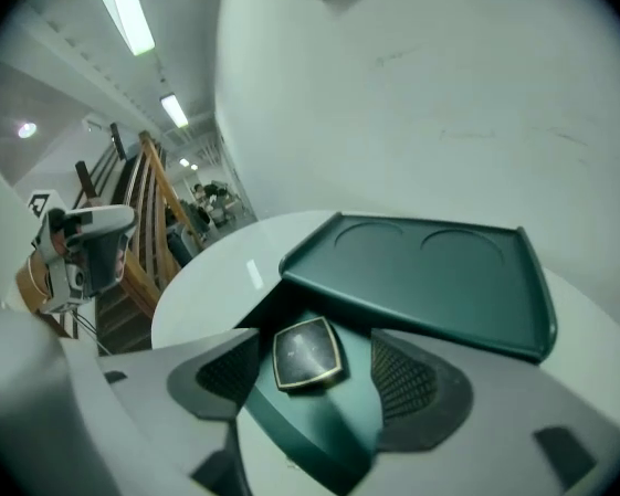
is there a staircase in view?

yes, there's a staircase with wooden railings on the left.

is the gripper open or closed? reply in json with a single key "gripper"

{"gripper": "open"}

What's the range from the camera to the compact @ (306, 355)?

14.1 cm

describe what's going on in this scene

a gripper is reaching over a round white table with a dark green tray-like thing on it, and a small black squarish object with a gold-coloured rim sits between its fingers. there's a plain pale wall behind the table. off to the left you can see another gripper-like device, a staircase with wooden railings and ceiling lights.

